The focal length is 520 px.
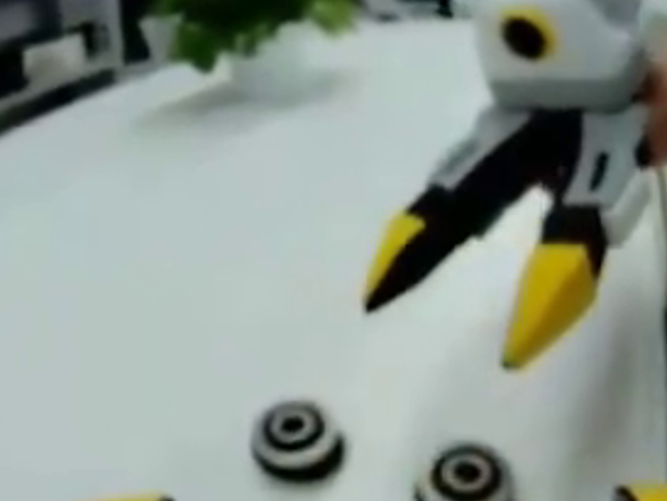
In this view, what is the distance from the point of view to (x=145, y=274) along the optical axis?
0.405 metres

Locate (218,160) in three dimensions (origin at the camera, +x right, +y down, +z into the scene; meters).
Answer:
(-0.141, -0.110, 0.618)

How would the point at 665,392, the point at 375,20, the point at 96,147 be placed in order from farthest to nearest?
the point at 375,20, the point at 96,147, the point at 665,392

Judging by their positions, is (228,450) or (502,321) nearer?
(228,450)

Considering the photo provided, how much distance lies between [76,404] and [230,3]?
0.662 metres

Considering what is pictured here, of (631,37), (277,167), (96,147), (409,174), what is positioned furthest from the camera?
(96,147)

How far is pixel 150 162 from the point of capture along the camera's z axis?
2.125 ft

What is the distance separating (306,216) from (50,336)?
0.243m

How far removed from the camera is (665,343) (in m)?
0.273

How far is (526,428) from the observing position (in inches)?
9.40

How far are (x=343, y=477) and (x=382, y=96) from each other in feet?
2.215

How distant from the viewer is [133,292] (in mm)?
386

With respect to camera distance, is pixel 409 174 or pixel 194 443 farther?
pixel 409 174

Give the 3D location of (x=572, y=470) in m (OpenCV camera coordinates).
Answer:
(0.112, 0.105, 0.213)

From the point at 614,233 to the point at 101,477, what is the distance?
27.0 cm

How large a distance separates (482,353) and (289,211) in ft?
0.798

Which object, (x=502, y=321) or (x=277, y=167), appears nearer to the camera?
(x=502, y=321)

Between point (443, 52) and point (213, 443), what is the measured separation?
3.531 feet

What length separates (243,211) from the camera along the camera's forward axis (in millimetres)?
485

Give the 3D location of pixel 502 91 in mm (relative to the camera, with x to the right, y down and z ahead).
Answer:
(82, -79, 240)

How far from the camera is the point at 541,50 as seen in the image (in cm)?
20.4

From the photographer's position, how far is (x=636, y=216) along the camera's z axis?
7.25 inches

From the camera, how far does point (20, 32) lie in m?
2.227
